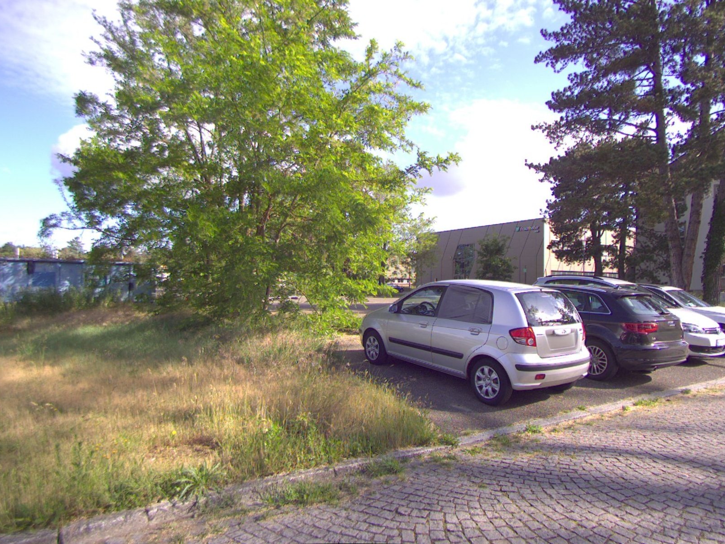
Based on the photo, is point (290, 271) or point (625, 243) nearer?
point (290, 271)

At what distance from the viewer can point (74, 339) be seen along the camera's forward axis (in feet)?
26.6

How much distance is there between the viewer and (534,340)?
5439 millimetres

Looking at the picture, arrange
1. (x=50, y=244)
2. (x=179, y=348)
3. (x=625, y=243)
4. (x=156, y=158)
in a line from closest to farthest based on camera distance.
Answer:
(x=179, y=348) < (x=156, y=158) < (x=50, y=244) < (x=625, y=243)

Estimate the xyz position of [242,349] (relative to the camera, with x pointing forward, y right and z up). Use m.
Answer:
(7.49, -2.03, -1.25)

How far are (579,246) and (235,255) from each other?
155 ft

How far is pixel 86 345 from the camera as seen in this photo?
25.9 feet

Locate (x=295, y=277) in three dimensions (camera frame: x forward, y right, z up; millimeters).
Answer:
(9508, -1427, -113)

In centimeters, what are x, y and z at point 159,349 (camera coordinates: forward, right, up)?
(757, -347, -127)

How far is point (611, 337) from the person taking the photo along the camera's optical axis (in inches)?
270

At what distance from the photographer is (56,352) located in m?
7.22

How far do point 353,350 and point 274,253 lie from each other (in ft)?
7.61

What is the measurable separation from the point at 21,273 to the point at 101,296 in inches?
101

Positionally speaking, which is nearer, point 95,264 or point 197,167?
point 197,167

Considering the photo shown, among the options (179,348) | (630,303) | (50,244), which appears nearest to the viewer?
(630,303)

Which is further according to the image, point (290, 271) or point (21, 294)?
point (21, 294)

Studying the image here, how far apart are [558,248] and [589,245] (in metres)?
3.90

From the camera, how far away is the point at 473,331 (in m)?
5.75

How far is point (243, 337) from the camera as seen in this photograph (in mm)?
8299

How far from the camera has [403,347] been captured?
273 inches

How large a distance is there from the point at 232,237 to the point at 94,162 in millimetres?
3124

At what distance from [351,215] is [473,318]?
2.57 m

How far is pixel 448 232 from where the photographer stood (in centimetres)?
7679
